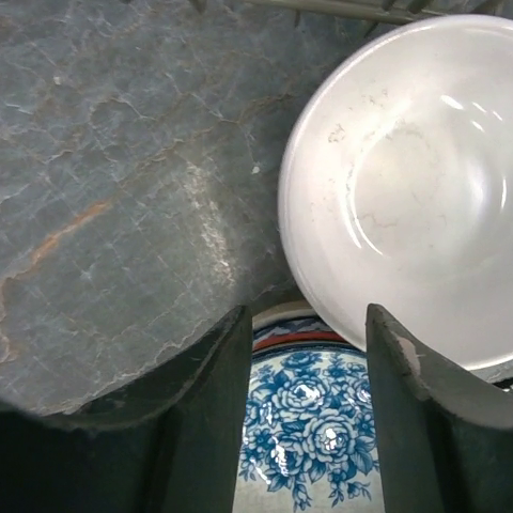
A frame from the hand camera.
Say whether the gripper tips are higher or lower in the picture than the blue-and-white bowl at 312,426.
In the picture, the gripper tips appear higher than the blue-and-white bowl at 312,426.
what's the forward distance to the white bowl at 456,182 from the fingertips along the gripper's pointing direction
About 5.9 cm, forward only.
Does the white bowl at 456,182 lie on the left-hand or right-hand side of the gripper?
Confirmed: right.
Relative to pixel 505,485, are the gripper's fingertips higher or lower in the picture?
The gripper's fingertips are higher in the picture.
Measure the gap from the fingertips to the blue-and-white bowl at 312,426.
Looks like 9.6 cm.
